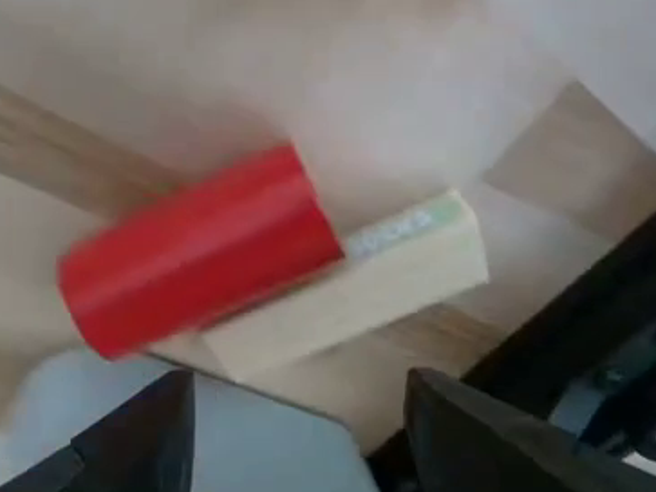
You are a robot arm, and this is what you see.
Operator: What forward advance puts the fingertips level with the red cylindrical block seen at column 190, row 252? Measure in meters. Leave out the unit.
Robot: 0.027
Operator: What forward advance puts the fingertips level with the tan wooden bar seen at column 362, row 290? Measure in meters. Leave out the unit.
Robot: 0.053
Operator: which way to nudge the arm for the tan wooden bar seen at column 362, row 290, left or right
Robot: right
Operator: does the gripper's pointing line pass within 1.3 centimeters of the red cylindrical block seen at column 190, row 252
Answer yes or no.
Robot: no
